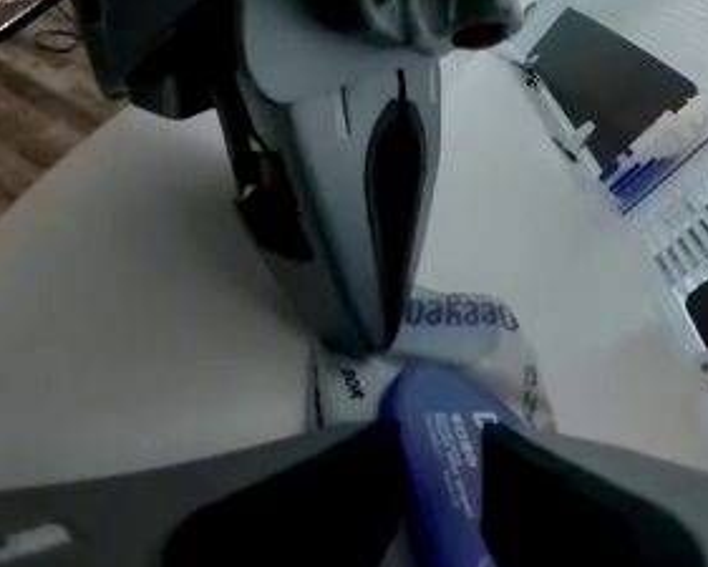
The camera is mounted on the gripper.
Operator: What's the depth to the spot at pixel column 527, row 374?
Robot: Somewhere near 16.1 centimeters.
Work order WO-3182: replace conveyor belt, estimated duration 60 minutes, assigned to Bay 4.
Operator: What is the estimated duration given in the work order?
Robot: 60 minutes
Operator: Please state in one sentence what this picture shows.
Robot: The picture shows a close view from a gripper, with a blue object bearing white print between its dark fingers and a printed packet on a white surface, while a grey mechanical device extends down from above.
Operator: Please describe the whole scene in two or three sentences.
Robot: A white surface fills much of the view, with a grey and black mechanical device reaching down over a pale packet printed with dark lettering. At the bottom, dark gripper fingers flank a blue object with white print on it. A wood-patterned floor is visible at the upper left, and a white rack or basket with other items is at the upper right.
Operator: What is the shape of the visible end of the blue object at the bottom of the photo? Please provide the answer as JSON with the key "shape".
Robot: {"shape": "rounded"}
